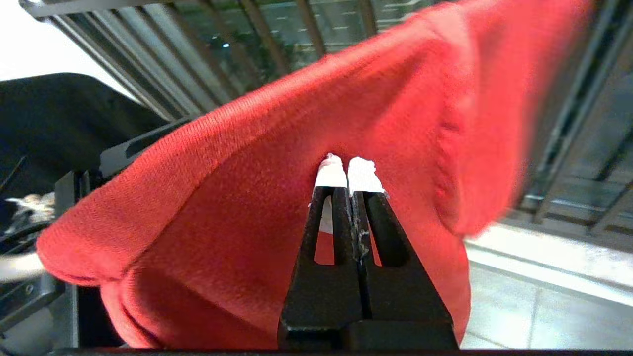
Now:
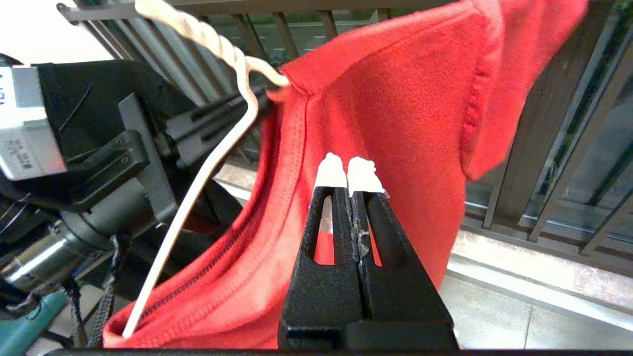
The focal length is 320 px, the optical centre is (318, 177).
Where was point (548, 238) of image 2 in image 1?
[554, 219]
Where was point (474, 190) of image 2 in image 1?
hidden
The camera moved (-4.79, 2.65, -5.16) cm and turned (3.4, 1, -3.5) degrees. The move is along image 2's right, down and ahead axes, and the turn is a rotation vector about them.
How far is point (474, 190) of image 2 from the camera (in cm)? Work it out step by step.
In image 1: hidden, so can't triangulate
Estimated depth ~ 93.1 cm
